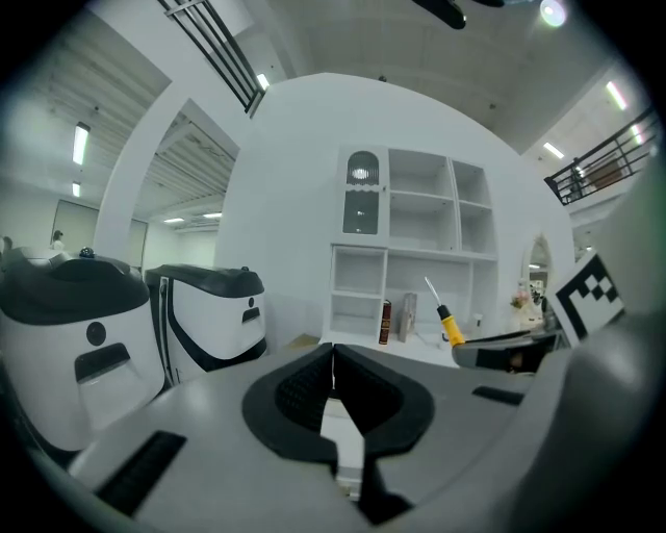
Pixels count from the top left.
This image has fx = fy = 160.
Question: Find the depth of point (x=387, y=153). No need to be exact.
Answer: 80 centimetres

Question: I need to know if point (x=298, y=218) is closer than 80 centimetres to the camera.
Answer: Nope

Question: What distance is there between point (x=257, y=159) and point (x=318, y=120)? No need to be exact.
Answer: 72 centimetres

